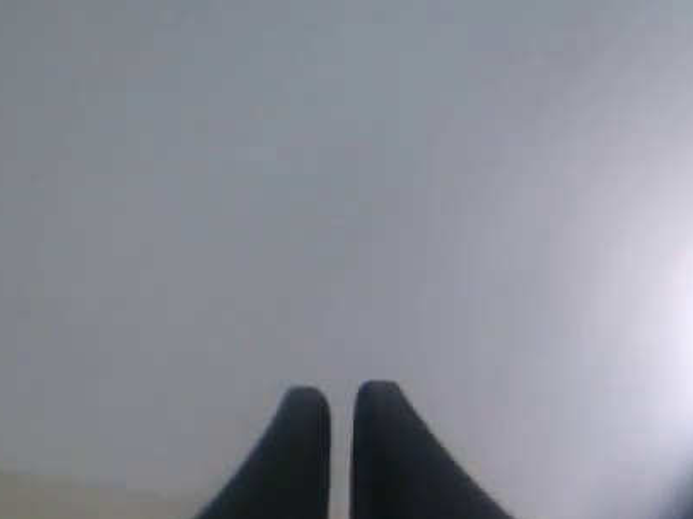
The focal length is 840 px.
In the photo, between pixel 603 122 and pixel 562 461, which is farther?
pixel 562 461

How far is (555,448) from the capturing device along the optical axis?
44.79 inches

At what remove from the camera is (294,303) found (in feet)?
2.658

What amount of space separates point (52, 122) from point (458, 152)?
0.368 m

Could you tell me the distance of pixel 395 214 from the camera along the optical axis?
2.647 ft

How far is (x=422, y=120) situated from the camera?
0.771m

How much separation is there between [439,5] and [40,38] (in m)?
0.325

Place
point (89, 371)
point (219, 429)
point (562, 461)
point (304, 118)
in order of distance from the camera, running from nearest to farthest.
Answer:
point (304, 118), point (89, 371), point (219, 429), point (562, 461)

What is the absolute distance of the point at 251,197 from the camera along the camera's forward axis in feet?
2.468

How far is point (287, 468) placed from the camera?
9.0 cm

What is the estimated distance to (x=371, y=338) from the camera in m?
0.873

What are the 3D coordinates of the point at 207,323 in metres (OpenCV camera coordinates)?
(-0.144, 0.066, 0.869)

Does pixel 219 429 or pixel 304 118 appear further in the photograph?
pixel 219 429

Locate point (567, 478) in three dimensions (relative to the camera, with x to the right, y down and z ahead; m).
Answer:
(0.311, 0.309, 1.190)

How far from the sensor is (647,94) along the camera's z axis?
86.5 cm

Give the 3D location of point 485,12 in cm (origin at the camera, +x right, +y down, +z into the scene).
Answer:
(12.2, -21.6, 73.7)

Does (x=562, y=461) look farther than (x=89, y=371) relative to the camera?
Yes

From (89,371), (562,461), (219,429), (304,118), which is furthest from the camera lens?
(562,461)

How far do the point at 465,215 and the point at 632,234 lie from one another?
0.250 m

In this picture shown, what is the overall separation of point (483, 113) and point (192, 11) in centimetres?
29.0

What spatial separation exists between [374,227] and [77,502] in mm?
433

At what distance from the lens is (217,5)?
0.662m

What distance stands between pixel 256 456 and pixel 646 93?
0.853 meters
